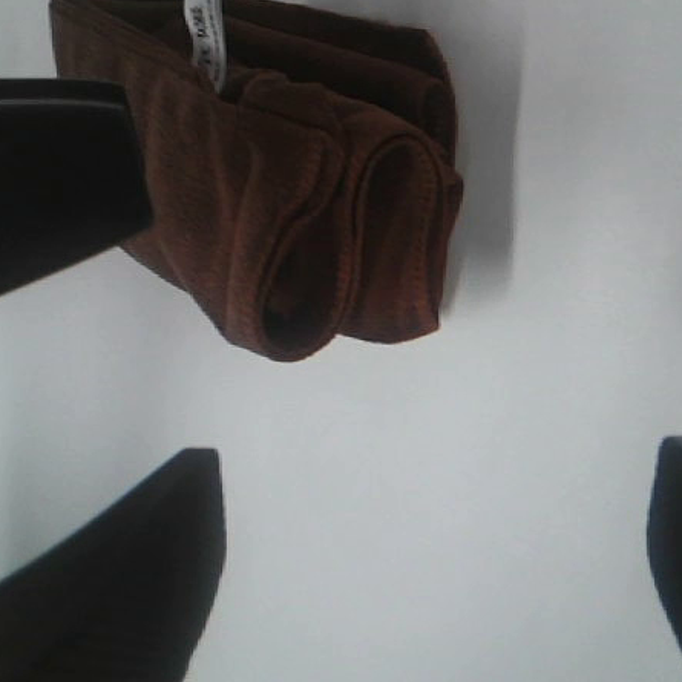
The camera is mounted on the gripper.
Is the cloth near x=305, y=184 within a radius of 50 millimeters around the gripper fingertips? No
